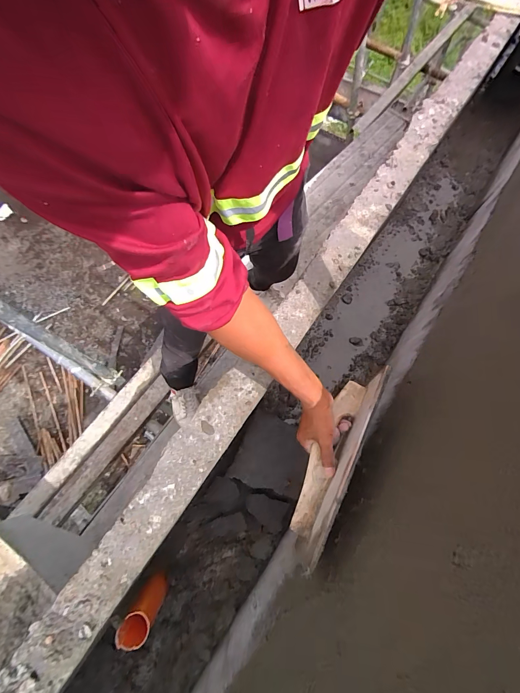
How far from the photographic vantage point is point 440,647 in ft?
0.80

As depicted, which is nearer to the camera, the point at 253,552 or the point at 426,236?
the point at 253,552

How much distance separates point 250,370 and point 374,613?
1.308 ft

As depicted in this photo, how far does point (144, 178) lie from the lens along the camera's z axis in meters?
0.22

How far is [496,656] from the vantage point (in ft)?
0.67

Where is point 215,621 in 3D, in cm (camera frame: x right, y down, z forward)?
(-10.1, 62.5, 69.2)

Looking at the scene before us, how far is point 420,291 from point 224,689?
108.0 cm

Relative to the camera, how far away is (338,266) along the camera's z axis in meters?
0.71

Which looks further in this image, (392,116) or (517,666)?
(392,116)

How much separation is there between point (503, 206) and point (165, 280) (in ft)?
2.99

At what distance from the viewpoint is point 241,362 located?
2.013ft

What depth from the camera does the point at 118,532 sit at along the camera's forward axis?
1.677 ft

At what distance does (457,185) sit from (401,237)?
348 mm

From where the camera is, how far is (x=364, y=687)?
278 mm

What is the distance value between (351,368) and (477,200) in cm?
84.3

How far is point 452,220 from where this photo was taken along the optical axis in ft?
3.64

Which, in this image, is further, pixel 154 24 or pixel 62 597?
pixel 62 597

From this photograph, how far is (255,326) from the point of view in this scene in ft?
1.43

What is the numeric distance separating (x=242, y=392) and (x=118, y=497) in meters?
0.86

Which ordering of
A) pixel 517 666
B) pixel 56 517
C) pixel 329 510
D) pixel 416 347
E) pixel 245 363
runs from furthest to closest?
pixel 56 517
pixel 416 347
pixel 245 363
pixel 329 510
pixel 517 666

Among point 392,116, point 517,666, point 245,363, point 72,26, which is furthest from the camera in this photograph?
point 392,116

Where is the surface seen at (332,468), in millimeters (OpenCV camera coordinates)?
(122, 204, 510)

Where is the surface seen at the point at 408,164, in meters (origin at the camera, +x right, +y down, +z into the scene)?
(0.403, -0.494, 0.827)
